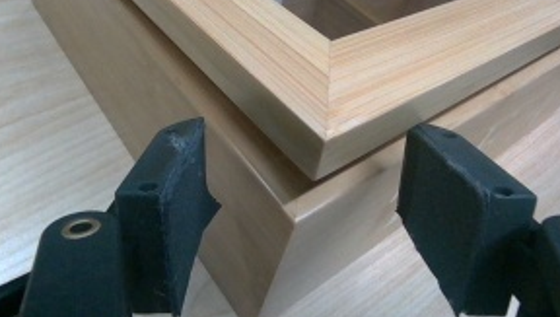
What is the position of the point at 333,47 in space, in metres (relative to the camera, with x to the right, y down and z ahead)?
(0.011, -0.024, 0.090)

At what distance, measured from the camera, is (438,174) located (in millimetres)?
81

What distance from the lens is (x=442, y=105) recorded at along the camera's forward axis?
0.10 meters

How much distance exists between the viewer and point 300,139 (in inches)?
3.07

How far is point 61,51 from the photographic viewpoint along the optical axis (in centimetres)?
22.1

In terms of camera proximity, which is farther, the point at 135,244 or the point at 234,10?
the point at 234,10

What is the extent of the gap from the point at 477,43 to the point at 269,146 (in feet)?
0.18

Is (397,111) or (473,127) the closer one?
(397,111)

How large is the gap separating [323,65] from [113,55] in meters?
0.10

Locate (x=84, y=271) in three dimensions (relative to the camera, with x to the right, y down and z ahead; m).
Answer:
(-0.027, 0.015, 0.058)

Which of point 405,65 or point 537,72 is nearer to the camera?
point 405,65

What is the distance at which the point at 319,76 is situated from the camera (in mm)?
83

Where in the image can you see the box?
(144, 72)

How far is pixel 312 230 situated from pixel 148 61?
6.5 centimetres

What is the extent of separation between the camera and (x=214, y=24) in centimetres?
8.9

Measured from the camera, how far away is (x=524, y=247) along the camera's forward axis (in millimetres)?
70

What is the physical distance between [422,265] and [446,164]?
0.11m

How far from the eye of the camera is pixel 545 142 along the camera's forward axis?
243mm
